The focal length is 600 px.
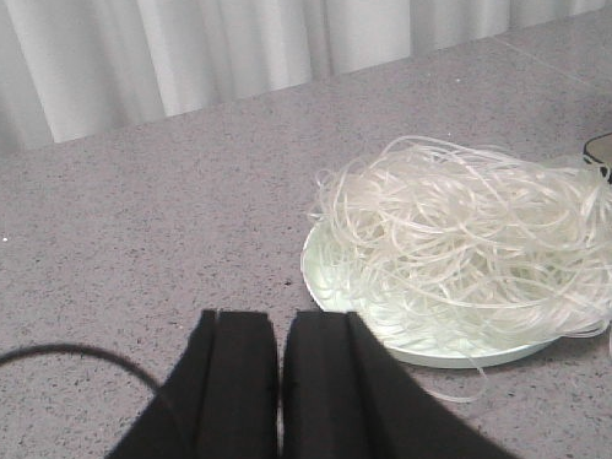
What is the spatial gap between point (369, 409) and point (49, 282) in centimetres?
42.7

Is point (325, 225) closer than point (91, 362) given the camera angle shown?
No

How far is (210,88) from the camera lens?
0.705 metres

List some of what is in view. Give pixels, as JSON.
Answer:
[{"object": "thin black cable", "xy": [12, 355]}]

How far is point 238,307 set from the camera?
411 mm

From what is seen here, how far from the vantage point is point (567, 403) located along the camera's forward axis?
1.053ft

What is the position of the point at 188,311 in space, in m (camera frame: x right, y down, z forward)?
(-0.081, 0.056, 0.413)

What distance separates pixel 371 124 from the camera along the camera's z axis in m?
0.611

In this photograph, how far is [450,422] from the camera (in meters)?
0.078

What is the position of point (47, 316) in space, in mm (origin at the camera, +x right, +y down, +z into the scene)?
(-185, 62, 427)

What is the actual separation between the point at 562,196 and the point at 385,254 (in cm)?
10.6

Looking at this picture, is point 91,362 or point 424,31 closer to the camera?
point 91,362

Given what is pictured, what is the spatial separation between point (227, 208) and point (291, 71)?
0.860 ft

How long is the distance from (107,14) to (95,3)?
0.017m

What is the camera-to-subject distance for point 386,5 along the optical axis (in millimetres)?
700

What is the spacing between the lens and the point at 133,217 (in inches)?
20.48

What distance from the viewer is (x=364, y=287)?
38.3cm

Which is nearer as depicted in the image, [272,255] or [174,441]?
[174,441]
